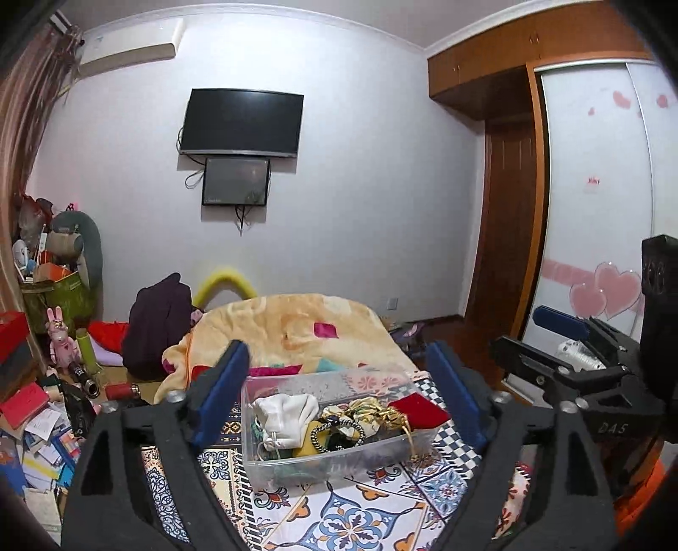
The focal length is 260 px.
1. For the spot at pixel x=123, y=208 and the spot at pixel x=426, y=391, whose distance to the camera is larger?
spot at pixel x=123, y=208
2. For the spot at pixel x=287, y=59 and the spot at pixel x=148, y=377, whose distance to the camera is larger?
spot at pixel x=287, y=59
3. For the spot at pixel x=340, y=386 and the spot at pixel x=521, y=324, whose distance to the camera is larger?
spot at pixel x=521, y=324
